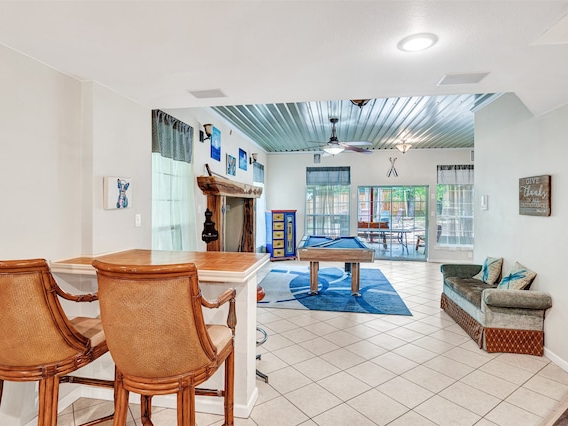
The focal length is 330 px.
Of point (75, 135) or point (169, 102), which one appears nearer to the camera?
point (75, 135)

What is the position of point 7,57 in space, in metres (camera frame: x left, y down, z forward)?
(1.63, -0.91, 1.88)

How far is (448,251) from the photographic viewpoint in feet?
27.9

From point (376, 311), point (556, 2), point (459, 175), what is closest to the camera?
point (556, 2)

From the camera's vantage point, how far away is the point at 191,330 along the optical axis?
4.54 feet

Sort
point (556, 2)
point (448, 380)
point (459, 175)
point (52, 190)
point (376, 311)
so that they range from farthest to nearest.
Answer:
point (459, 175), point (376, 311), point (448, 380), point (52, 190), point (556, 2)

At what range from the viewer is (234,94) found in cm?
274

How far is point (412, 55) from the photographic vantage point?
2060mm

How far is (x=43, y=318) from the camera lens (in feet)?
4.85

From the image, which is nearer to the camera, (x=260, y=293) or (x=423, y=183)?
(x=260, y=293)

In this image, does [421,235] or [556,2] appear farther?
[421,235]

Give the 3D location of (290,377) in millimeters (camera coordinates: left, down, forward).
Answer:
(-53, 1395, 2773)

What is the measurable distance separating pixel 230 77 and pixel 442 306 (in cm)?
414

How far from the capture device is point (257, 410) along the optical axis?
2.30m

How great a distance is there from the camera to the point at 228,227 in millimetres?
6929

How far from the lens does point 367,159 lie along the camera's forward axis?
29.0ft

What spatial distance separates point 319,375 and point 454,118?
16.4 feet

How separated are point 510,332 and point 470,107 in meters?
3.44

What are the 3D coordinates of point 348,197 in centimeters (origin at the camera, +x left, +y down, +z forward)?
(-174, -42, 892)

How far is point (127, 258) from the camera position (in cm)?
239

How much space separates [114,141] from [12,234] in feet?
3.38

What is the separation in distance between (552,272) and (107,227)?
4002 mm

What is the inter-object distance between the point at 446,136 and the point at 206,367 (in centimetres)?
720
